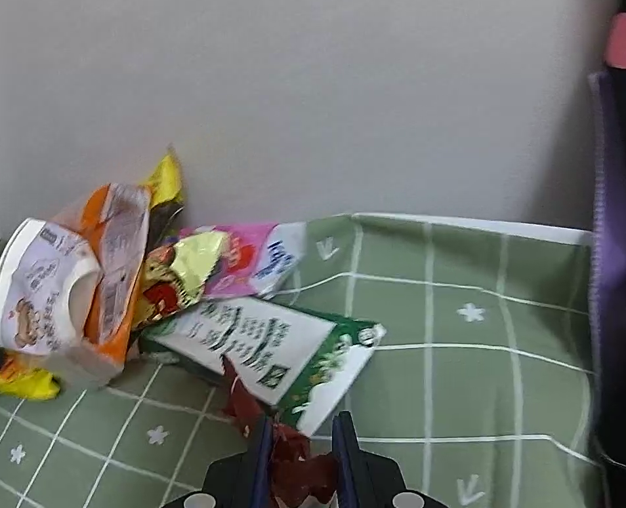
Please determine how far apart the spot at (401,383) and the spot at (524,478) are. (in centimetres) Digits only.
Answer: 8.2
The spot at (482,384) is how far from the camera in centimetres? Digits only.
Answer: 18.3
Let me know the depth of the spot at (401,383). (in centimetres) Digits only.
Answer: 20.2
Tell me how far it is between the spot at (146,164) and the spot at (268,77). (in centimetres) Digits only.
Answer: 12.0
